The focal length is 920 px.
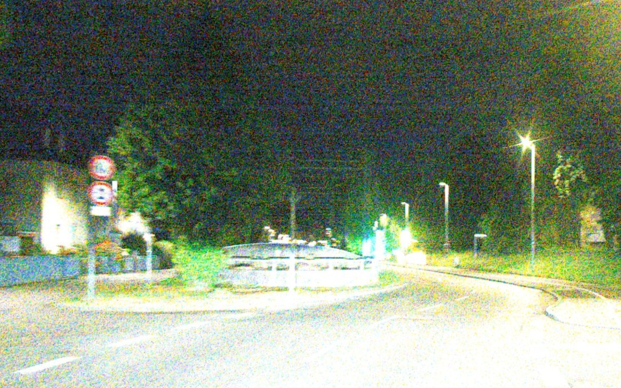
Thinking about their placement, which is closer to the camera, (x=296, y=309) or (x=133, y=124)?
(x=296, y=309)

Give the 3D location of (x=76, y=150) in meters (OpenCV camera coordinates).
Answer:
(-18.99, -3.36, 76.62)

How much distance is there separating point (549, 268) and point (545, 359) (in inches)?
1799

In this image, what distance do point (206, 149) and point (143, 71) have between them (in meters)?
3.84

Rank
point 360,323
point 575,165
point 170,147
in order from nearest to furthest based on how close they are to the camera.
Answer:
1. point 360,323
2. point 170,147
3. point 575,165

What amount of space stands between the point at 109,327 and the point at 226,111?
443 inches

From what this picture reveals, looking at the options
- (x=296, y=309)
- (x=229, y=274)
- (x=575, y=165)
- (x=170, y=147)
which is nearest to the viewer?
(x=296, y=309)

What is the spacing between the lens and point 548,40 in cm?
6564

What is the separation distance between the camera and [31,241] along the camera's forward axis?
163 feet

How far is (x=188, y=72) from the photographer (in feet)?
97.4

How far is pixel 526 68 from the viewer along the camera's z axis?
6495cm

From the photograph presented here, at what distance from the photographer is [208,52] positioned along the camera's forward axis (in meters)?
28.6

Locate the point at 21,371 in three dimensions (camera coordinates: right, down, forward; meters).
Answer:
(-3.65, 2.14, 11.82)

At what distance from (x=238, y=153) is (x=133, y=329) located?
10901mm

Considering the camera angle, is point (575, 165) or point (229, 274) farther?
point (575, 165)

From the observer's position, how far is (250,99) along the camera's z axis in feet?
96.9

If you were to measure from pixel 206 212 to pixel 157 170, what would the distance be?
1893 millimetres

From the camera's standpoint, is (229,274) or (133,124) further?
(229,274)

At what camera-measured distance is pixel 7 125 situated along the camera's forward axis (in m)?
56.7

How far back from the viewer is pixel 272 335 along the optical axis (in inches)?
660

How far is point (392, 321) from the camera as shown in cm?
2028

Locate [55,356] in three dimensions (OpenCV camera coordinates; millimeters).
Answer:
(-3641, 2219, 13363)

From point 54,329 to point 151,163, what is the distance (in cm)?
1064
